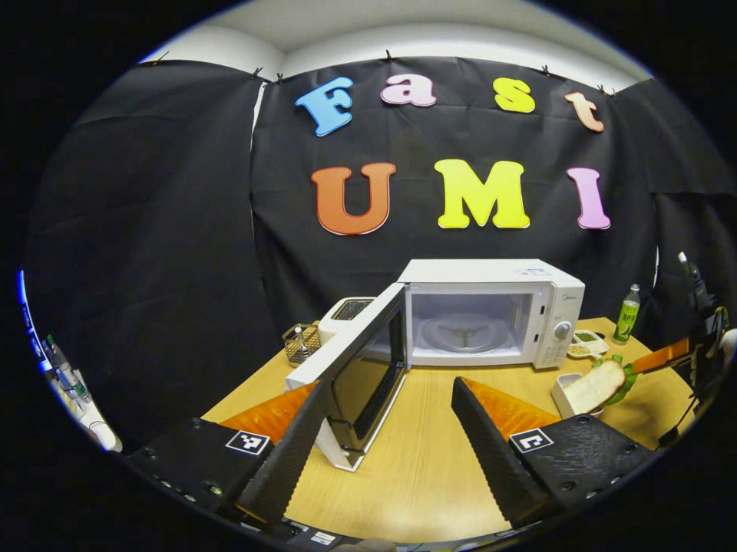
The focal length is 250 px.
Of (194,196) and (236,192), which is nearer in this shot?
(194,196)

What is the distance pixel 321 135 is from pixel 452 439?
1075 mm

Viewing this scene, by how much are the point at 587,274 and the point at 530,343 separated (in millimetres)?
539

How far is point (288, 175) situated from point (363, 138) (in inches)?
12.48

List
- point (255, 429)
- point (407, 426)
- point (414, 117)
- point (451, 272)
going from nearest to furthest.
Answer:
point (255, 429) → point (407, 426) → point (451, 272) → point (414, 117)

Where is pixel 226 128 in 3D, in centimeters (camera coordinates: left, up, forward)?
(57.8, 64.7, 66.4)

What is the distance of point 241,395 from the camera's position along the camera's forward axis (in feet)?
1.404

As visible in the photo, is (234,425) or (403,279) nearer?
(234,425)

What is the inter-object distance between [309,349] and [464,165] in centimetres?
80.6

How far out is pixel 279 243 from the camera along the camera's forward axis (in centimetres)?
86.3

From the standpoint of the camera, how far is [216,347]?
0.716m

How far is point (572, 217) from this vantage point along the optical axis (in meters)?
0.634

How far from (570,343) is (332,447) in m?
0.506

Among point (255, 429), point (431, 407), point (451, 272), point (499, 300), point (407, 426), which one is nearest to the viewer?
point (255, 429)

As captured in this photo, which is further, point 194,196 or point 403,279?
point 194,196

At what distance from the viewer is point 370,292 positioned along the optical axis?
32.94 inches

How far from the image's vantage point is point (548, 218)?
2.207 ft

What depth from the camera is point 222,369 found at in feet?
2.371

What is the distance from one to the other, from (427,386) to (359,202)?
2.192 feet

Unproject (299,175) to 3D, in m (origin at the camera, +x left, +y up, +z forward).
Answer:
(0.261, 0.416, 0.813)

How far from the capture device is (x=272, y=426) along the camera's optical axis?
0.279ft

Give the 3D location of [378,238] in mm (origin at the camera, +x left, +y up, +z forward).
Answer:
(-31, 142, 811)

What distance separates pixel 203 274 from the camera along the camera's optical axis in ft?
2.270
